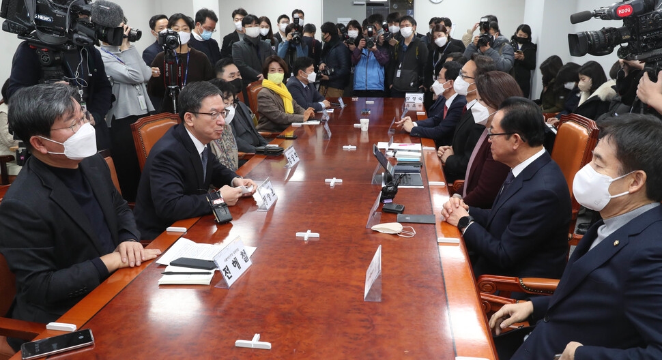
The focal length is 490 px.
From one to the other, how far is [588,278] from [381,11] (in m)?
9.76

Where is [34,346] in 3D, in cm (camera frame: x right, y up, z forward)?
(-78, -44, 128)

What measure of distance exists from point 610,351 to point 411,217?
3.50 feet

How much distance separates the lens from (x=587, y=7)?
674 centimetres

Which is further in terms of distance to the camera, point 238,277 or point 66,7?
point 66,7

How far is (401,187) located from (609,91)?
9.30ft

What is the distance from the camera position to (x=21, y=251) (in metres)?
1.61

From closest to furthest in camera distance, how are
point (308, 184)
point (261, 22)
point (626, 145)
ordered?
point (626, 145), point (308, 184), point (261, 22)

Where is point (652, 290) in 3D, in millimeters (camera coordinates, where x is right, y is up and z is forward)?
(777, -266, 1178)

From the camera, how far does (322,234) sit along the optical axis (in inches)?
80.7

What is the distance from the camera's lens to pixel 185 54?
4531mm

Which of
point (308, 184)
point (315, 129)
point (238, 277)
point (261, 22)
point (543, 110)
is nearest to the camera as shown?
point (238, 277)

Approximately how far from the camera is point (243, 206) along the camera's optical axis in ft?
7.87

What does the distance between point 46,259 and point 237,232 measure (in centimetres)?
71

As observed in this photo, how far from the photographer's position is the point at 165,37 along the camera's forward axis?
418cm

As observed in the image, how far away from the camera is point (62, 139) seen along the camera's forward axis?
5.84 ft

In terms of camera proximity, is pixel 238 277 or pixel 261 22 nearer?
pixel 238 277

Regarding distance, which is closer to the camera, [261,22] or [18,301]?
[18,301]

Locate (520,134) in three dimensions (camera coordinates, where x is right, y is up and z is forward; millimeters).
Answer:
(809, 194, 2082)

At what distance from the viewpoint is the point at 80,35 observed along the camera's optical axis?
10.2ft

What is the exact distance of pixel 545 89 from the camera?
6066mm

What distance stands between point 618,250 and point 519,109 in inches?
36.8

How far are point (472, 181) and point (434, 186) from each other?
27 cm
